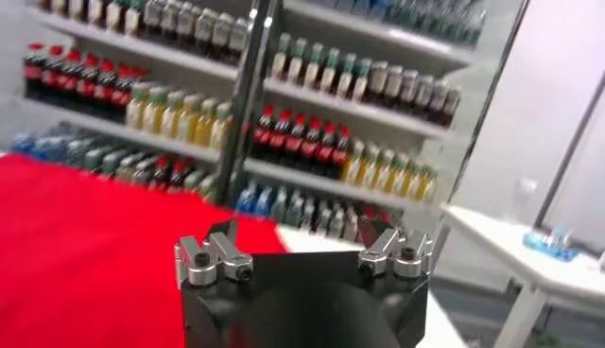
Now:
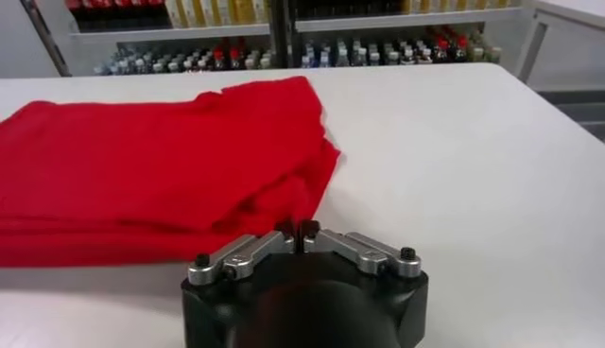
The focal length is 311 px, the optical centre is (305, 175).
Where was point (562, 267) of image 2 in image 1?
out of view
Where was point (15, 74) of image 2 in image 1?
out of view
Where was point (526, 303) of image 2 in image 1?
out of view
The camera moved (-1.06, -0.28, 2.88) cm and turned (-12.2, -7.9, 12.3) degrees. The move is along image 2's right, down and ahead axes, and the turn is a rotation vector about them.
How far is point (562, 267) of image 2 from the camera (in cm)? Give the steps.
In image 1: out of view, so can't triangulate
Depth by eye ≈ 23.5 cm
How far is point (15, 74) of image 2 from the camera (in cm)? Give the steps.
In image 1: out of view, so can't triangulate
Depth by eye ≈ 202.6 cm
